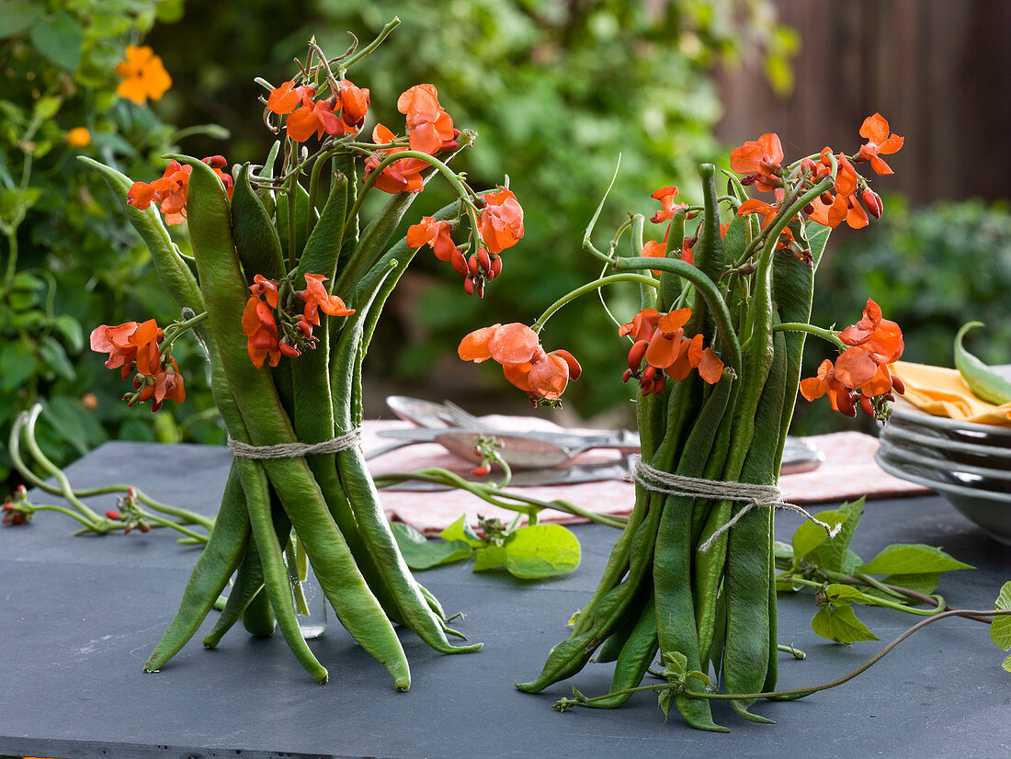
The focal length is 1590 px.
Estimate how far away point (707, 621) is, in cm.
66.8
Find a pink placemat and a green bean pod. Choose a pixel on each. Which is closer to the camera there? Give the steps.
Pink placemat: pixel (614, 493), depth: about 104.5 cm
Green bean pod: pixel (279, 429), depth: about 70.4 cm
Comparison: 70.4 < 104.5
Answer: green bean pod
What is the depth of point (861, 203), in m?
0.665
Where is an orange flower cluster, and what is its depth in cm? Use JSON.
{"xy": [829, 202], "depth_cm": 64.7}
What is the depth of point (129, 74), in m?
1.442
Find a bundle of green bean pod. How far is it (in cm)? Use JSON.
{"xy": [301, 354], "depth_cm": 70.0}
